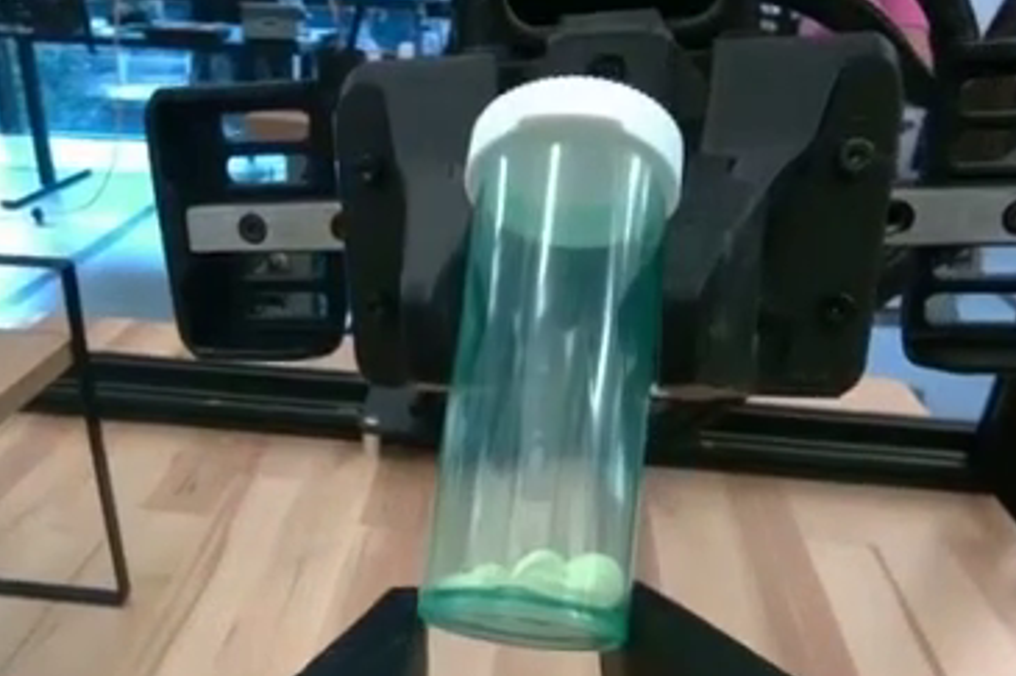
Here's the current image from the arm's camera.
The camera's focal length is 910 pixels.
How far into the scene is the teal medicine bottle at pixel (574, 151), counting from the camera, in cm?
About 10.2 cm from the camera.
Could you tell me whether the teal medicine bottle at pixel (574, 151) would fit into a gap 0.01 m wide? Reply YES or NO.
NO
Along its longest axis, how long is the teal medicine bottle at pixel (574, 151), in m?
I'd put the teal medicine bottle at pixel (574, 151) at 0.064 m.
